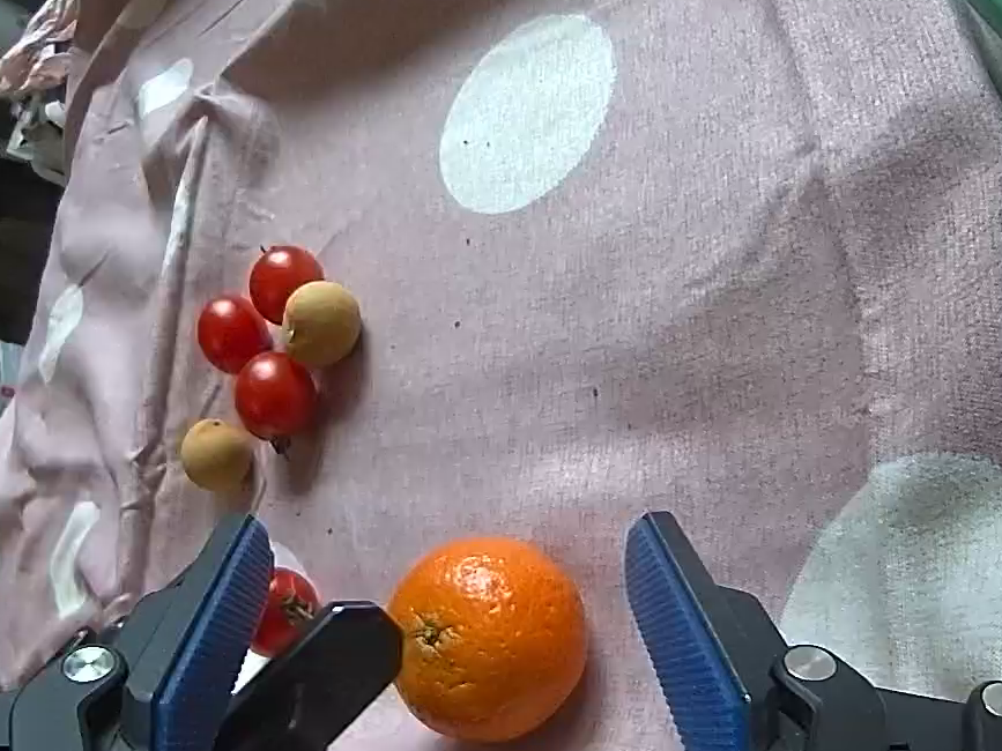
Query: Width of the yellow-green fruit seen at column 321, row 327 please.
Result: 2.4 centimetres.
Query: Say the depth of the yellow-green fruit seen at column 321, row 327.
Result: 21.4 centimetres.
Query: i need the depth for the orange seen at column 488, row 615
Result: 12.4 centimetres.
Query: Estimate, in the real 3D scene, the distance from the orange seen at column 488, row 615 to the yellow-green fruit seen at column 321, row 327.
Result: 11.4 centimetres.
